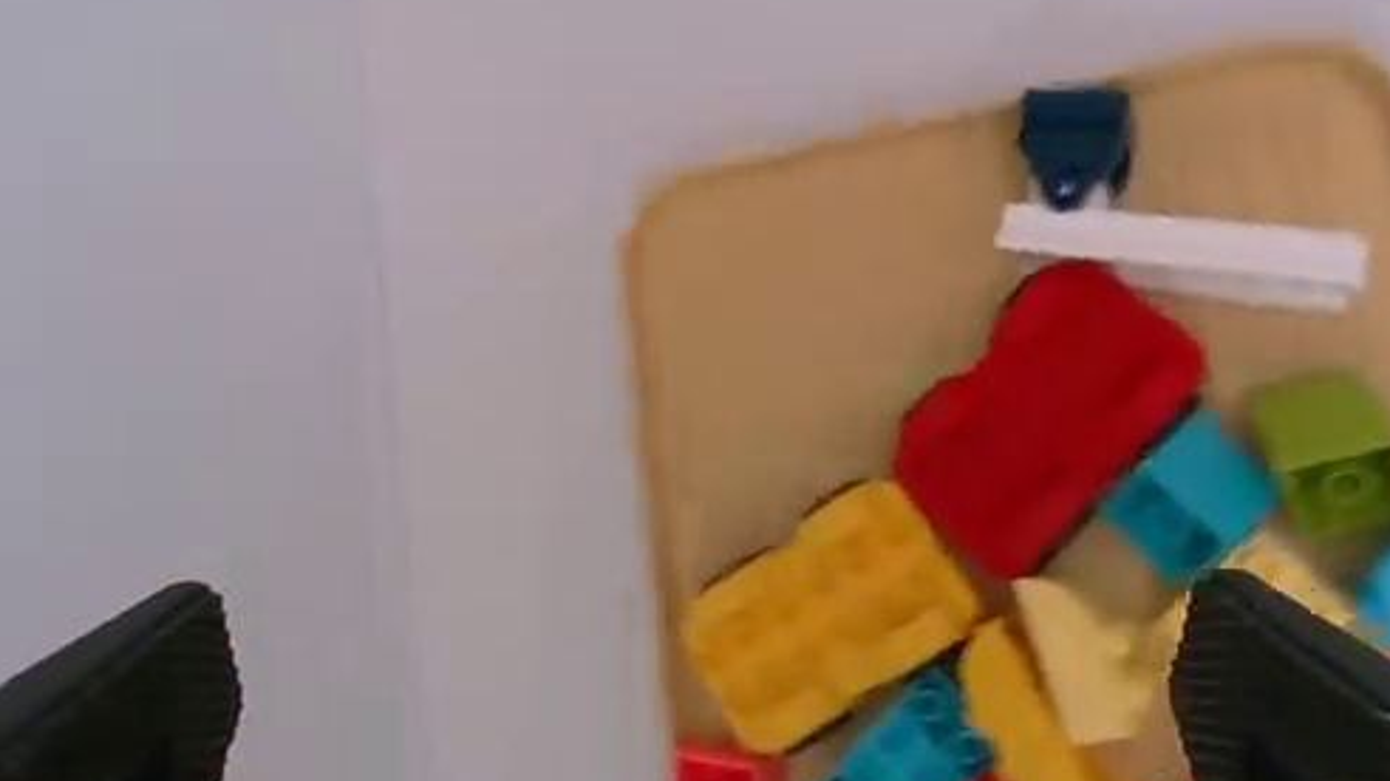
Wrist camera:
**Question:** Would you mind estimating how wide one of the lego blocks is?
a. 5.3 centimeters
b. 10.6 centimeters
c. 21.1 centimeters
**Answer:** a

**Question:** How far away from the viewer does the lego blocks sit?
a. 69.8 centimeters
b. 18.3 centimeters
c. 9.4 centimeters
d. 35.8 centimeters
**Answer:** d

